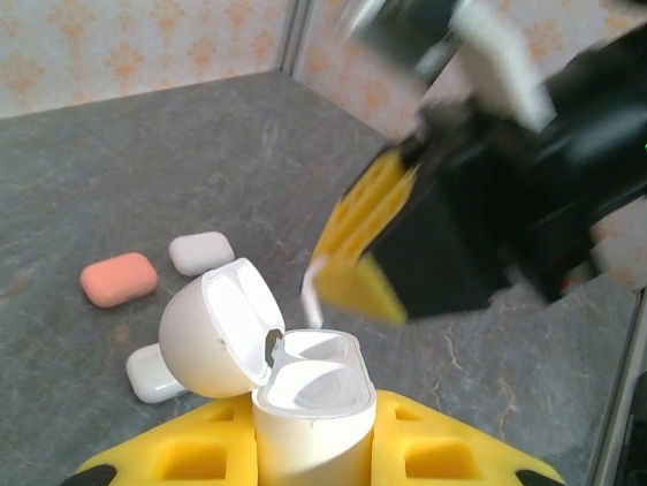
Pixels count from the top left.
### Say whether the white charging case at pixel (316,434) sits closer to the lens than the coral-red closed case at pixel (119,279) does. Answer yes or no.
yes

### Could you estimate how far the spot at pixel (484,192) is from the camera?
6.4 inches

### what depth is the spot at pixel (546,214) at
5.9 inches

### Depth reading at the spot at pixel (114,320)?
14.6 inches

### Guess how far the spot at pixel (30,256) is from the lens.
15.4 inches

